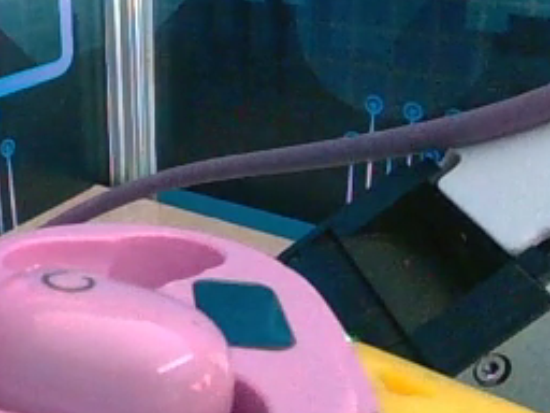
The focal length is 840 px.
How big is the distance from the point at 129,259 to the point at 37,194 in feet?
2.555

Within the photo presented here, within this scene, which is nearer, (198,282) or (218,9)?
(198,282)

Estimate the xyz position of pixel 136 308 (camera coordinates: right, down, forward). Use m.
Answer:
(-0.010, 0.007, 0.062)

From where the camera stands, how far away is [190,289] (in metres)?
0.082

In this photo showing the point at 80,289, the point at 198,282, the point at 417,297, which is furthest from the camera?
the point at 417,297

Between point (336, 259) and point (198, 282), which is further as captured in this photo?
point (336, 259)

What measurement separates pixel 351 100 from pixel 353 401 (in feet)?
2.452

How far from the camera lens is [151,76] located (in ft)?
2.936

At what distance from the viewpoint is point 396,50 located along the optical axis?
76.2 centimetres

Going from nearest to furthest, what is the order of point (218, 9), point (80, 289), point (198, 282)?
point (80, 289)
point (198, 282)
point (218, 9)

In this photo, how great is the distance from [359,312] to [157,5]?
737 millimetres

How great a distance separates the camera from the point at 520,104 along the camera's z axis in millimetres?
190

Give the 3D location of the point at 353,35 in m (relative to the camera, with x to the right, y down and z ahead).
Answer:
(0.071, -0.157, 0.777)

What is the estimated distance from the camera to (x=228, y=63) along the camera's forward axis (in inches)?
33.54

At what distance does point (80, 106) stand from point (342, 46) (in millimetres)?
281

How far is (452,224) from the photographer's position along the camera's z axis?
0.185 meters

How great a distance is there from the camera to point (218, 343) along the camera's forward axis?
0.209ft

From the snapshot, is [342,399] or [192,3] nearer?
[342,399]

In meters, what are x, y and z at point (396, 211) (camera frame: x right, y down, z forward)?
(0.026, 0.001, 0.197)

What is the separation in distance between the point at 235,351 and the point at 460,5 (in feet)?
2.276

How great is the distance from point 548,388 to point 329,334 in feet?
0.304

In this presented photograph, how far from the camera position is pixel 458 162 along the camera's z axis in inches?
7.80

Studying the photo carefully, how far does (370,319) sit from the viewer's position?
177 millimetres
